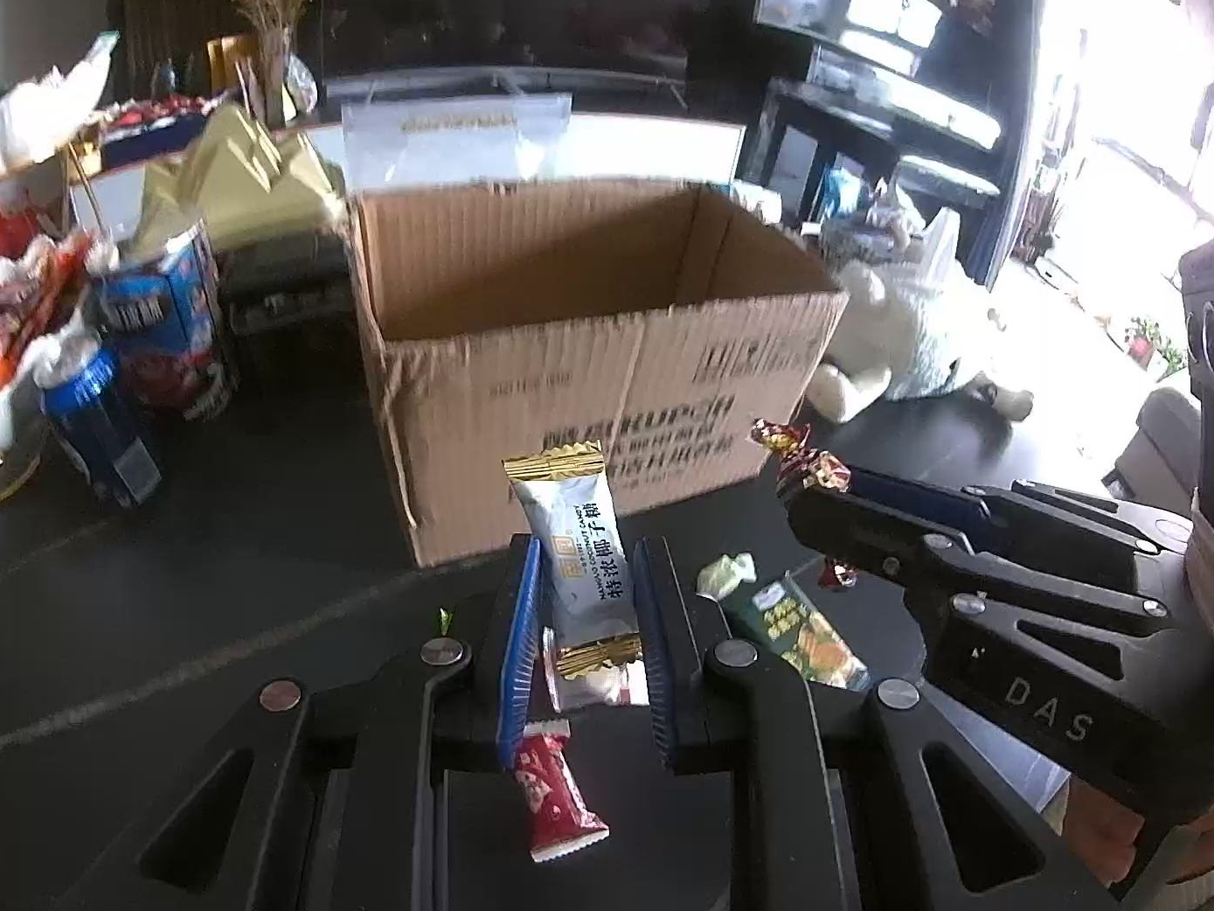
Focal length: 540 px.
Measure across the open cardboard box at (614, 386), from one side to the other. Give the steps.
Actual span: about 20.5 cm
Edge pixels: (578, 180), (637, 512)
Span in the image = sqrt((637 - 578)^2 + (512 - 180)^2) = 337 px
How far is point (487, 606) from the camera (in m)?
0.096
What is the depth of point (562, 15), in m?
1.264
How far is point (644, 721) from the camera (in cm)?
23.1
